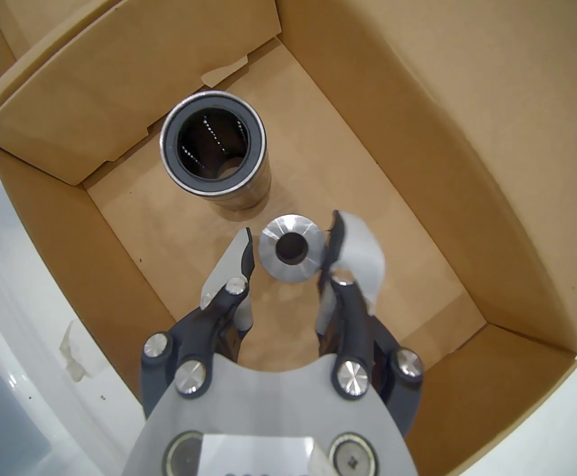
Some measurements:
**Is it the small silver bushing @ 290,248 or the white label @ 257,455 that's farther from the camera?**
It would be the small silver bushing.

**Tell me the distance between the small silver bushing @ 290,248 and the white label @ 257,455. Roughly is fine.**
Just about 8cm.

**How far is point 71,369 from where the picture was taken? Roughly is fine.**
Its depth is about 9cm.

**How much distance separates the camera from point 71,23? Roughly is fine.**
Close to 10cm.

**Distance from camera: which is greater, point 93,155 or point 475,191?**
I think point 93,155.

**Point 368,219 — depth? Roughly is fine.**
I'd estimate 17cm.

